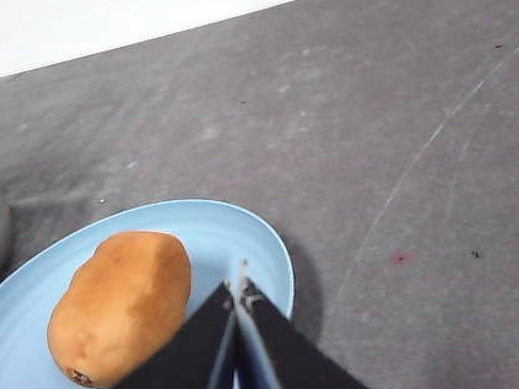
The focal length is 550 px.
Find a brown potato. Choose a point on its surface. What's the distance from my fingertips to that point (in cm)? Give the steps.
Where the fingertips would meet: pixel (237, 294), depth ≈ 13.4 cm
Brown potato: pixel (120, 311), depth ≈ 25.7 cm
Forward = object depth − fingertip depth = 25.7 − 13.4 = 12.3 cm
Right of the fingertips ≈ -5.4 cm
Down from the fingertips ≈ 3.2 cm
Straight-line distance = √(forward² + right² + down²) = √(12.3² + (-5.4)² + 3.2²) = 13.8 cm
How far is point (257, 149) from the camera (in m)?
0.449
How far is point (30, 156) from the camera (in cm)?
58.6
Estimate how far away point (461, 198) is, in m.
0.326
